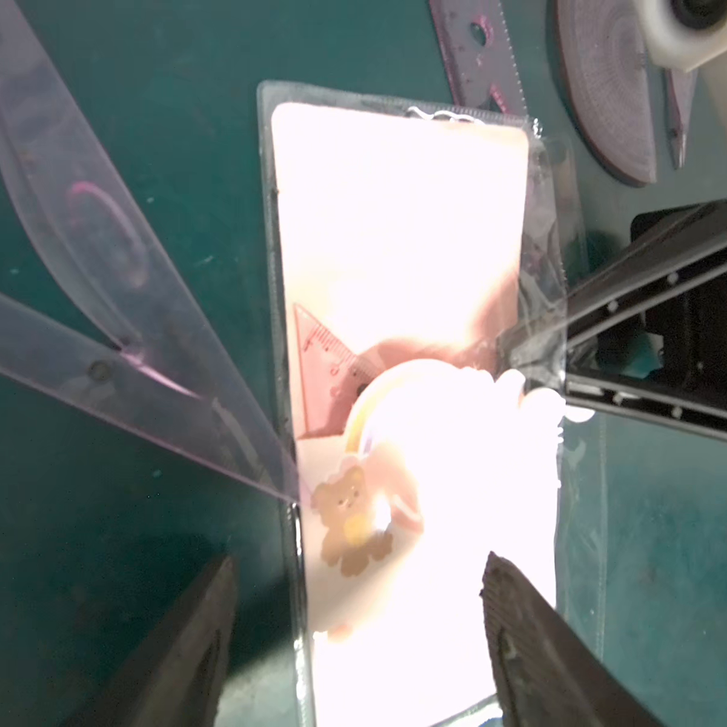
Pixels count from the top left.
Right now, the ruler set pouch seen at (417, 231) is 4 inches from the gripper tips.
